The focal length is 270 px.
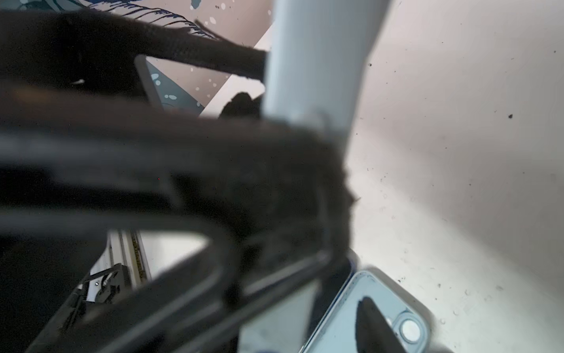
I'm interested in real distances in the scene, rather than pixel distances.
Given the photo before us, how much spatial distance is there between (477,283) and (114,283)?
1.696 feet

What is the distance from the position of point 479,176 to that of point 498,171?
0.015m

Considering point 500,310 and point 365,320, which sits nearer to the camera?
point 365,320

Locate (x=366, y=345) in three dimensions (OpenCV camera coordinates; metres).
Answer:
(0.027, 0.050, 0.088)

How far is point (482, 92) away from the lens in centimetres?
25.7

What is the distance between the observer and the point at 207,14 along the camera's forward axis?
0.583 metres

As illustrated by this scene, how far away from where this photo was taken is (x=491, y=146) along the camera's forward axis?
23.4cm

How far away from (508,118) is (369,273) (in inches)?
7.51

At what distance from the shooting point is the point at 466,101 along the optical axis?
26.3 cm

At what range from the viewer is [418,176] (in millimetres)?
263

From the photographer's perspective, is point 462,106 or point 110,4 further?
point 110,4

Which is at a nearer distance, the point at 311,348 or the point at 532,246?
the point at 532,246

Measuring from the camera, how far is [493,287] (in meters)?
0.198

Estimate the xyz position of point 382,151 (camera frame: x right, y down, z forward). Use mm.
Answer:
(117, -27, 297)

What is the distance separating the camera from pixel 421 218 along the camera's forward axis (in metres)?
0.247

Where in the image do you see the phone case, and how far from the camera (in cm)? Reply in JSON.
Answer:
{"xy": [342, 342], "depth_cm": 24.5}

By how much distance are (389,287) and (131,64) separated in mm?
245

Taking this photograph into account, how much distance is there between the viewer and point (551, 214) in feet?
0.630
